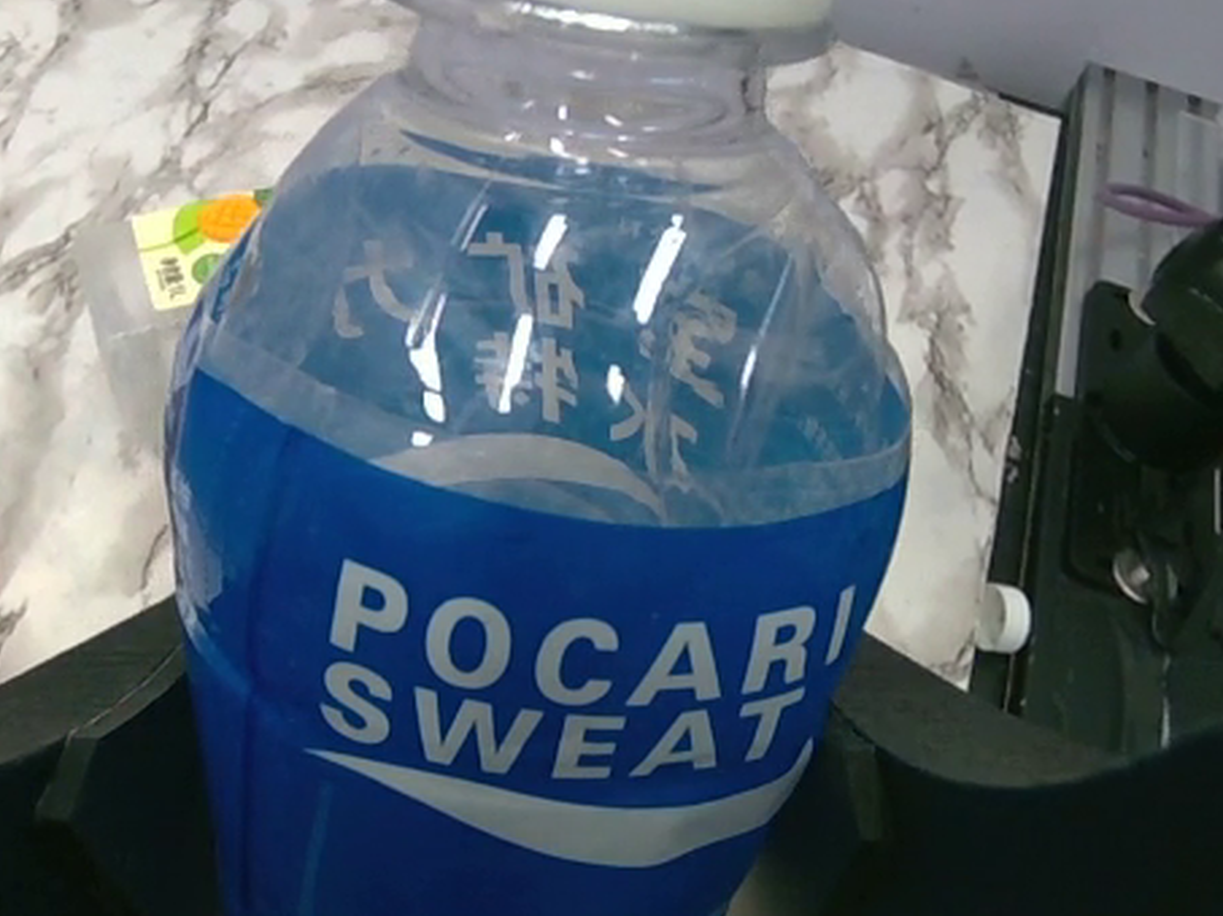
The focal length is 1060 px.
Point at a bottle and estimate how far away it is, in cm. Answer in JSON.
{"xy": [538, 414], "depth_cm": 6.3}
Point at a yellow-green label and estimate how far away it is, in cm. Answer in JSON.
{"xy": [184, 239], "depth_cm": 43.6}
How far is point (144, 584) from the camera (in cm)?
43.8
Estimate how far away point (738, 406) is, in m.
0.067
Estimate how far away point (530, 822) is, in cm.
6.9
